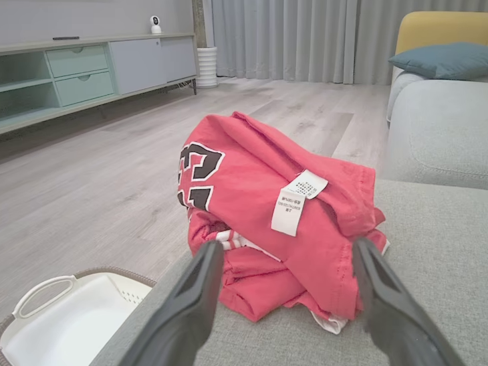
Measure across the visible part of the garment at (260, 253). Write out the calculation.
True size ≈ 14.9 cm
Edges: (236, 311), (305, 150)
Size in pixels = √((305 − 236)² + (311 − 150)²) = 175 px
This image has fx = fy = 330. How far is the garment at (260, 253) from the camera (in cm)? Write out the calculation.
Distance = focal length × true size / size in pixels = 330 × 14.9 / 175 = 28.1 cm
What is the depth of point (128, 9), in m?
2.52
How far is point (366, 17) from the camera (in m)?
3.27
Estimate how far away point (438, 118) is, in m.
0.87
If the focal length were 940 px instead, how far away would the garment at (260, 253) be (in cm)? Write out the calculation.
Distance = focal length × true size / size in pixels = 940 × 14.9 / 175 = 80.0 cm
